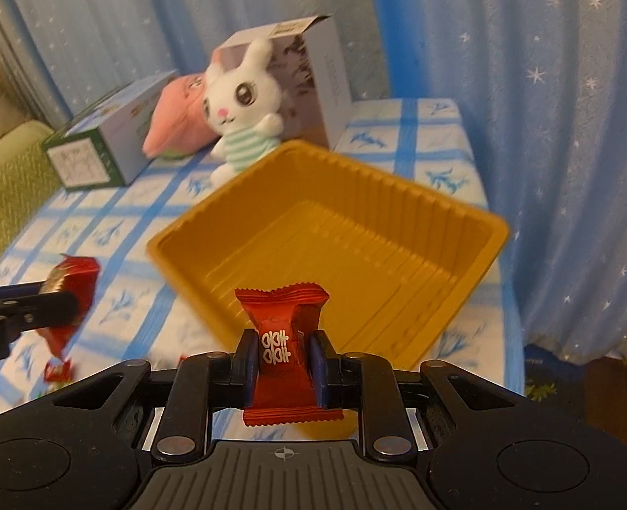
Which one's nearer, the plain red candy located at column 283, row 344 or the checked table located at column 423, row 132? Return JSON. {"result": "plain red candy"}
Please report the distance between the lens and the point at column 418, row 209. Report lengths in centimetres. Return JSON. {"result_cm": 32}
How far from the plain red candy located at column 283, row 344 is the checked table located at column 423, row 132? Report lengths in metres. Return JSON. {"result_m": 0.48}
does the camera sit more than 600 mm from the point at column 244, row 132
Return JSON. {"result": false}
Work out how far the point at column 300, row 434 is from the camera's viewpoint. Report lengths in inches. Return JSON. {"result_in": 9}
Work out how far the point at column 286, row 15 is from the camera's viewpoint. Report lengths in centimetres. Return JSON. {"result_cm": 56}
